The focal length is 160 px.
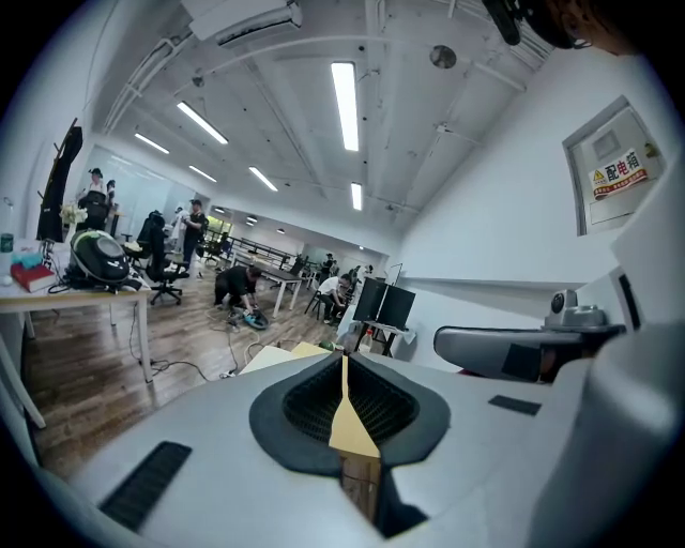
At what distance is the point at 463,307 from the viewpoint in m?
1.238

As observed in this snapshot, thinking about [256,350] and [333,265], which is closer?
[256,350]

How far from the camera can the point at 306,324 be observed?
2.923 m

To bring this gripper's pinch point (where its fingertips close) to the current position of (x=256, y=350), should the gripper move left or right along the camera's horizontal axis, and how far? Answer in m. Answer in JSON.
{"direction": "left", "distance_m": 1.008}

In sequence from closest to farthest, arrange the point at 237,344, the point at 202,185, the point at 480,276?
the point at 480,276
the point at 237,344
the point at 202,185

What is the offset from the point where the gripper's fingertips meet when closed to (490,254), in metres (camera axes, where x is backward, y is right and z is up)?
(-0.796, 1.038, 0.185)

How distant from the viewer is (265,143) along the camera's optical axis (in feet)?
10.445

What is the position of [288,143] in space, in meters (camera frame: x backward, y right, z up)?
(-3.043, -1.248, 2.969)

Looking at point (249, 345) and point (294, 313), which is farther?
point (294, 313)

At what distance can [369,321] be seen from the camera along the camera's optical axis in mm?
1796

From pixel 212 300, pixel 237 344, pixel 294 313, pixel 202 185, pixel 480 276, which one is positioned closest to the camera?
pixel 480 276

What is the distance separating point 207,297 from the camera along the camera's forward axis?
7.626 feet

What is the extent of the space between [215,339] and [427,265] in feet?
9.208

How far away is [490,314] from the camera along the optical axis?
0.897 m

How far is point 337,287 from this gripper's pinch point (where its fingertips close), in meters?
3.384

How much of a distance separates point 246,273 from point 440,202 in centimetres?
323.3

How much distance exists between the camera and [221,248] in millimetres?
4344

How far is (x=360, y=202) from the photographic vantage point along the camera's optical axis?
355.7 centimetres

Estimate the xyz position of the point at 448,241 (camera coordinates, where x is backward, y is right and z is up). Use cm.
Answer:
(-165.4, 122.4, 36.2)

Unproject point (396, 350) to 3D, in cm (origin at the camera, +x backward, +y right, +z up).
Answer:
(-243.0, 88.1, -127.7)

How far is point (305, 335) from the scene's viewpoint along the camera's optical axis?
2477 mm

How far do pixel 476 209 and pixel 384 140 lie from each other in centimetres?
179.7

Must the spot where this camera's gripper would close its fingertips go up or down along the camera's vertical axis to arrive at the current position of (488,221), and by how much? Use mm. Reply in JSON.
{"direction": "up", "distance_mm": 465}

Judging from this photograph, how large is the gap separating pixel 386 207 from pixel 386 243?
1468mm

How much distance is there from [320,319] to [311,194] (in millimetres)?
3990

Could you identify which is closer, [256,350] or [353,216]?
[256,350]

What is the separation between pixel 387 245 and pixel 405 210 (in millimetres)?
1296
